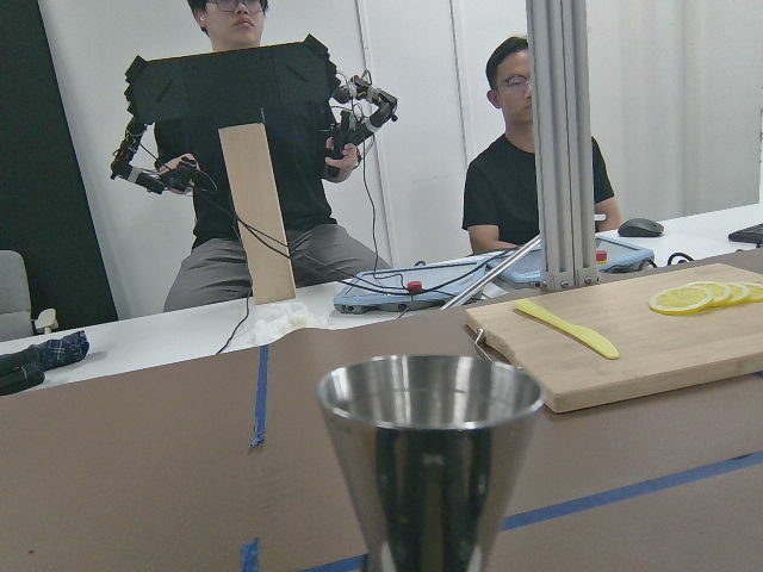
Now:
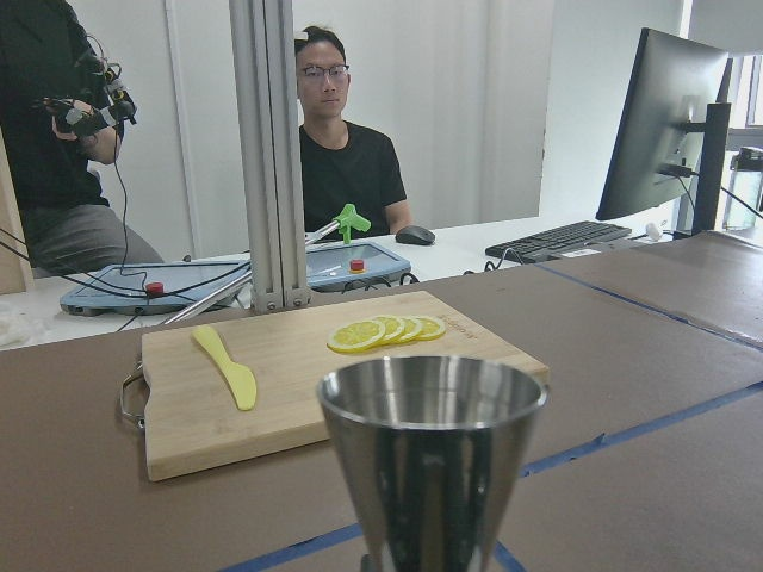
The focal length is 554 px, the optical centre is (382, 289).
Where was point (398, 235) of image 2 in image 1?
[622, 229]
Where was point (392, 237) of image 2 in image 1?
[613, 232]
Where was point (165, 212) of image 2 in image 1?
[366, 232]
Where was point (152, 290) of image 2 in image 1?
[412, 287]
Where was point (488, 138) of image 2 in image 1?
[689, 127]
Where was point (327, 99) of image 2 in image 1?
[529, 105]
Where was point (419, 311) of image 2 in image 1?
[730, 279]
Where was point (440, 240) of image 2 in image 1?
[668, 230]
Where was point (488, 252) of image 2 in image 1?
[732, 237]
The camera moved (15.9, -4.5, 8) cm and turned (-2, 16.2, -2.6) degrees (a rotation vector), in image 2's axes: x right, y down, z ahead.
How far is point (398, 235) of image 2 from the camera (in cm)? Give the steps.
Same point in image 1: (622, 229)
Lens distortion: small
Without the rotation = (622, 229) rotated by (2, -16.2, 2.6) degrees = (455, 221)
Shift in x = 455 - 398 = 57 px
Pixels from centre = 455 - 382 = 73 px
Depth = (focal length * move right - pixels from centre * move ahead) / shift = (554 * 15.9 - 73 * 8) / 57 = (8808.6 - 584) / 57 = 8224.6 / 57 = 144.3 cm
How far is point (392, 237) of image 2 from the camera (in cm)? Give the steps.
Same point in image 1: (613, 232)
Lens distortion: small
Without the rotation = (613, 232) rotated by (2, -16.2, 2.6) degrees = (448, 224)
Shift in x = 448 - 392 = 56 px
Pixels from centre = 448 - 382 = 66 px
Depth = (focal length * move right - pixels from centre * move ahead) / shift = (554 * 15.9 - 66 * 8) / 56 = (8808.6 - 528) / 56 = 8280.6 / 56 = 147.9 cm
